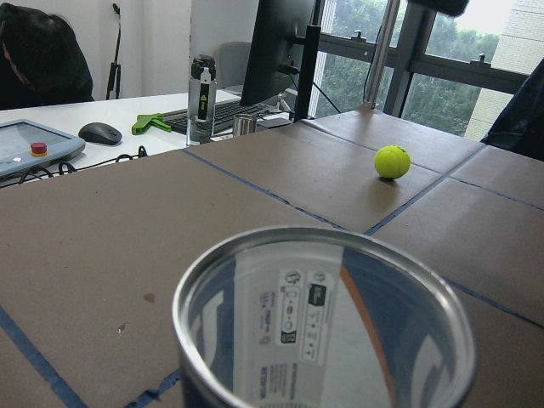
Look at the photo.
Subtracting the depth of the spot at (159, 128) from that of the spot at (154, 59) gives 48.5 in.
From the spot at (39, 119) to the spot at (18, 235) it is 30.2 in.
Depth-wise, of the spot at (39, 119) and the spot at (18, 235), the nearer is the spot at (18, 235).
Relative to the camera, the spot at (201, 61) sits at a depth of 37.4 in.
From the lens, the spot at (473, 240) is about 23.7 in away.
